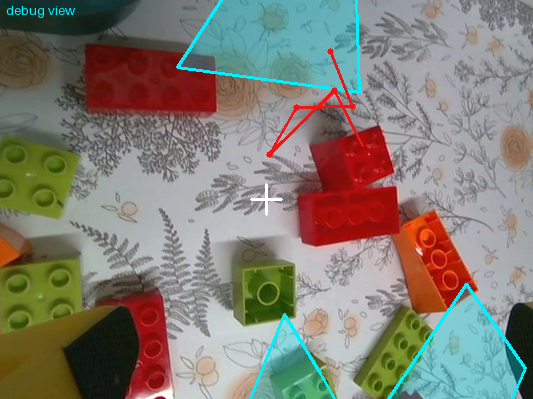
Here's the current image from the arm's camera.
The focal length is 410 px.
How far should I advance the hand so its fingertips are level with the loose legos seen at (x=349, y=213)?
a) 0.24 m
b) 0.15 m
b)
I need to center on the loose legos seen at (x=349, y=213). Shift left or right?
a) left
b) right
b)
